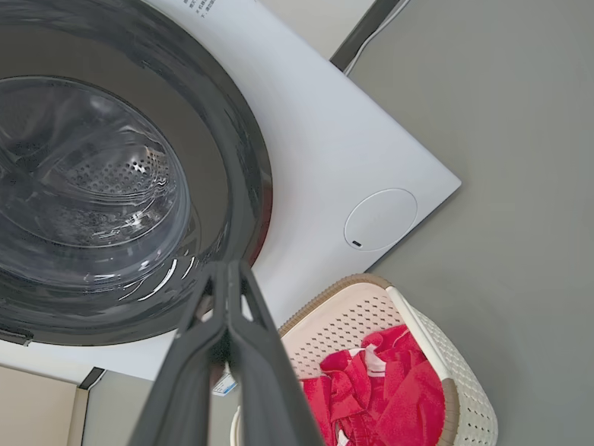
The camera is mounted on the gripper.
| measured depth of the surface at <496, 301> | 543 mm |
| farther from camera (the surface at <533, 231> vs the surface at <242, 145>) | the surface at <533, 231> |
| farther object (the surface at <74, 11> | the surface at <313, 184>) | the surface at <313, 184> |
